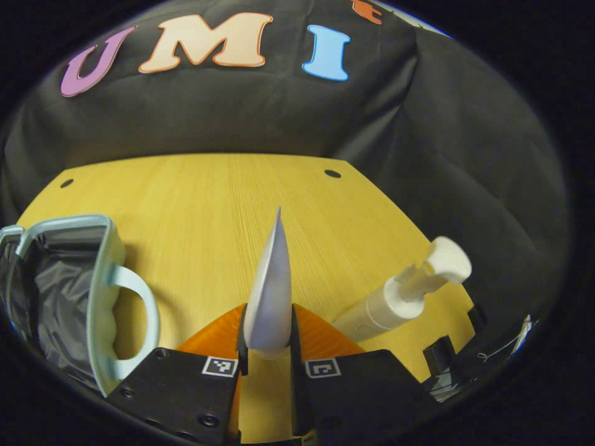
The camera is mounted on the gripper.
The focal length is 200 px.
Where along the depth axis is the surface at [201, 271], counting from the camera? (in meters) Just the number.
0.240
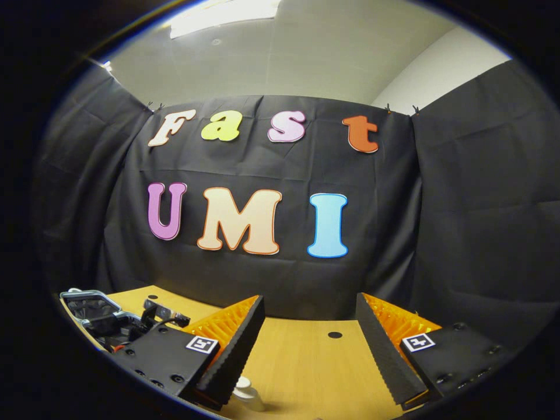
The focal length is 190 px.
Where along the depth axis is the surface at [310, 248], counting from the camera? (in meters) Just the number.
0.817
